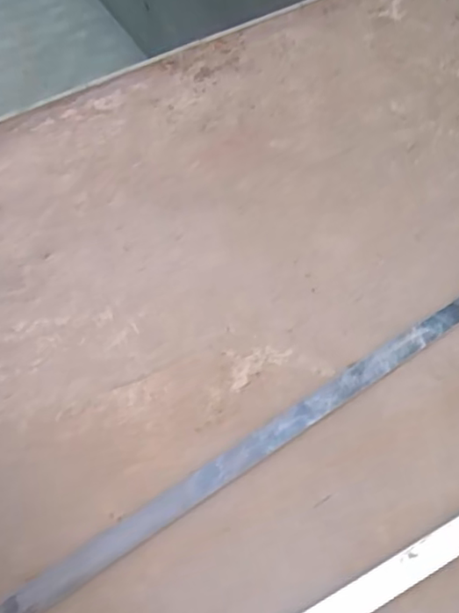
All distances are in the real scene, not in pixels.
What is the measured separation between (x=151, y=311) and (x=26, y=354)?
5.71 inches

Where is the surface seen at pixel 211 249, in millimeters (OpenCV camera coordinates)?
(-21, -71, 759)

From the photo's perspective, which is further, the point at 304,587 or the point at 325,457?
the point at 325,457

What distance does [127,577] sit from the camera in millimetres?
581

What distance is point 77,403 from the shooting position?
67.0 cm

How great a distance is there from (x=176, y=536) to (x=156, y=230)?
36.1 centimetres

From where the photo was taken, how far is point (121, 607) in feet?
1.874

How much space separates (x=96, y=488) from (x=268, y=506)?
0.172 metres

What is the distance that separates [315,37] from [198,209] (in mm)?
406

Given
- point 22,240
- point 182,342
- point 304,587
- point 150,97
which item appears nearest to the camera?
point 304,587

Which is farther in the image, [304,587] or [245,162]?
[245,162]

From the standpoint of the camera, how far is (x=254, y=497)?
2.004ft

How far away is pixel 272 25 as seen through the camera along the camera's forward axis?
3.239ft

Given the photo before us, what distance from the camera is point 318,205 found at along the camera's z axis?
0.797 m

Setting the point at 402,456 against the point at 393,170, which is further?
the point at 393,170

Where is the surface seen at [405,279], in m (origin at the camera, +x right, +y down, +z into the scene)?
(0.212, -0.033, 0.733)

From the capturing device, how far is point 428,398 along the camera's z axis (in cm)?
66.7

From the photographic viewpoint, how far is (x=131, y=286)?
73.3 centimetres

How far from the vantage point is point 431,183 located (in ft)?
2.668

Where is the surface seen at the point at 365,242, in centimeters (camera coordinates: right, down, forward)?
(17.1, -8.1, 76.2)

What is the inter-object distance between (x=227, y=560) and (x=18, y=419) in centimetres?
26.1

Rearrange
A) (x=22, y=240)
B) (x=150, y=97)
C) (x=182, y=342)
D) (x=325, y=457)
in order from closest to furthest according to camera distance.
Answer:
(x=325, y=457), (x=182, y=342), (x=22, y=240), (x=150, y=97)

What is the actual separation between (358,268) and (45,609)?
484 mm
